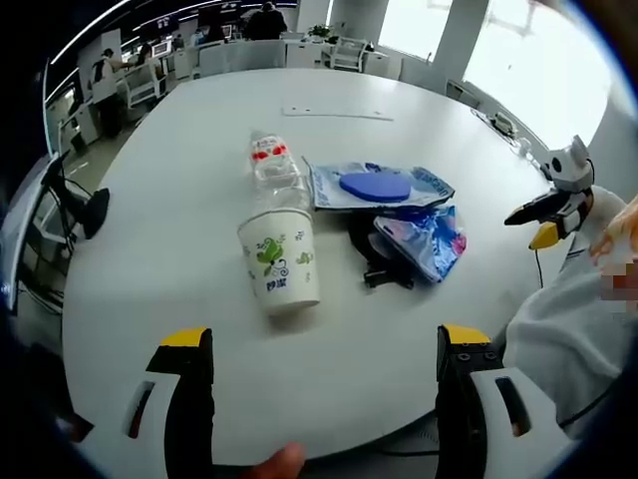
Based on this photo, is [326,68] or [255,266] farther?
[326,68]

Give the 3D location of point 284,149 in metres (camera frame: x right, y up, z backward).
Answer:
(-0.052, 0.113, -0.253)

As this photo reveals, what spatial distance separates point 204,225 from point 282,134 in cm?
23.7

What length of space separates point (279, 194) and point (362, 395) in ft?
0.765

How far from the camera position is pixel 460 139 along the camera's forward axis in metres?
0.541

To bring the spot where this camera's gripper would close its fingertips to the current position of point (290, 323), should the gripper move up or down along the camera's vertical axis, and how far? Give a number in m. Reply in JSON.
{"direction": "down", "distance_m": 0.033}

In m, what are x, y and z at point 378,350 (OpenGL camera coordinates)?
(0.053, -0.113, -0.184)

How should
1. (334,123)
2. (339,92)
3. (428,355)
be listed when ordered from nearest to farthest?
(428,355) < (334,123) < (339,92)

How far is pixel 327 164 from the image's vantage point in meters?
0.330

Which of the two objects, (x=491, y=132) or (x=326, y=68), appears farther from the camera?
(x=326, y=68)

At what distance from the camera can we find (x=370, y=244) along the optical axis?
238 millimetres

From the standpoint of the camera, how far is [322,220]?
264 millimetres

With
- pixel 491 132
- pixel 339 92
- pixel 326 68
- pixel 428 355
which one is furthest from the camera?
pixel 326 68

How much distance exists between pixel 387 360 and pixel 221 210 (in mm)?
264

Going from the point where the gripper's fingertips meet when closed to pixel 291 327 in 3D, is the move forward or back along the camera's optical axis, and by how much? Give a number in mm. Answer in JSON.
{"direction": "forward", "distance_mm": 63}

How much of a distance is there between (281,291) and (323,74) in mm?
929

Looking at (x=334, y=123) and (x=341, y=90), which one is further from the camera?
(x=341, y=90)

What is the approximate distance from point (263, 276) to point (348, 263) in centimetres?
10.6

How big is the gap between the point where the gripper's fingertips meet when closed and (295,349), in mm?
79

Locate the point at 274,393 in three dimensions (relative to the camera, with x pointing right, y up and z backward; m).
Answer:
(-0.045, -0.141, -0.148)

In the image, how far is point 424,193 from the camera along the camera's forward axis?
0.283m

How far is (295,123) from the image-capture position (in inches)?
15.80

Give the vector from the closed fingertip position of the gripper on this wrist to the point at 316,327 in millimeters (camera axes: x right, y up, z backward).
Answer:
(-5, -37, -66)

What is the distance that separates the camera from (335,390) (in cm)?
15.7

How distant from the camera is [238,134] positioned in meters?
0.356

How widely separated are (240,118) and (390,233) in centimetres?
41.1

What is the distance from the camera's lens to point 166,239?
0.705 feet
